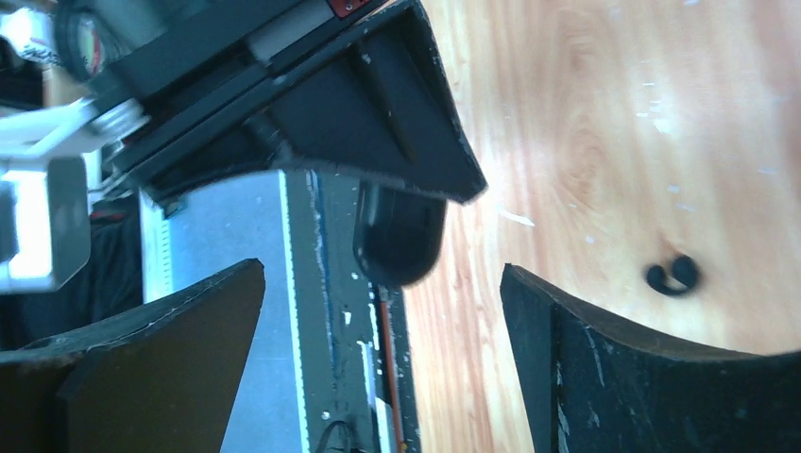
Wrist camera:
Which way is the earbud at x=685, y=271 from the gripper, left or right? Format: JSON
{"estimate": "right"}
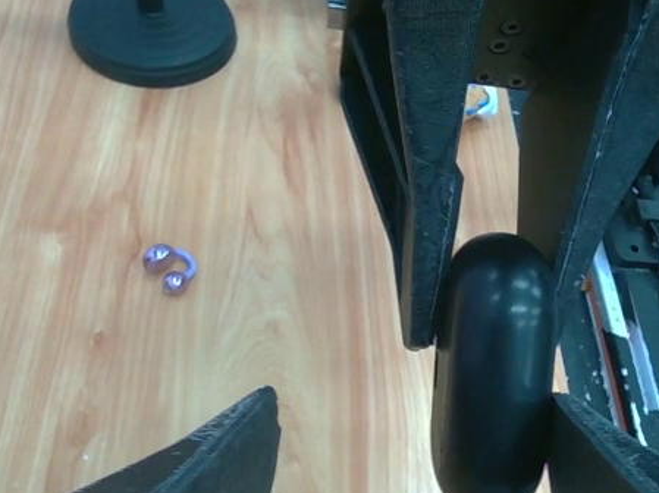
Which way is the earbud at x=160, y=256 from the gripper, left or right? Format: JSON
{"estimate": "left"}
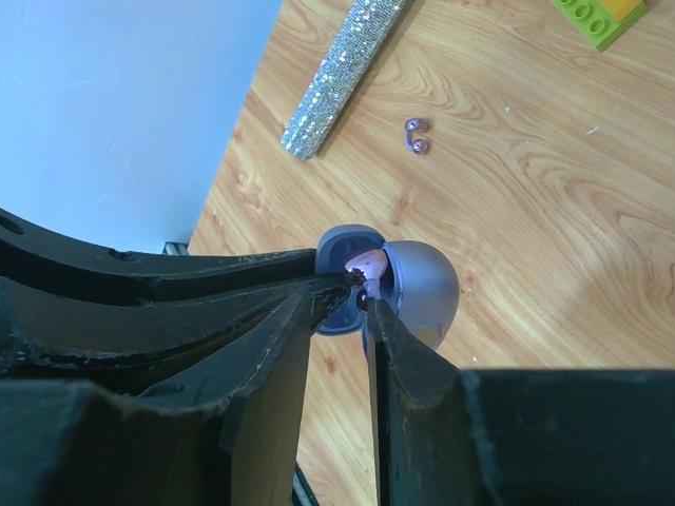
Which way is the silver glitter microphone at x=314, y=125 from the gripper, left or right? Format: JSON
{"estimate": "left"}
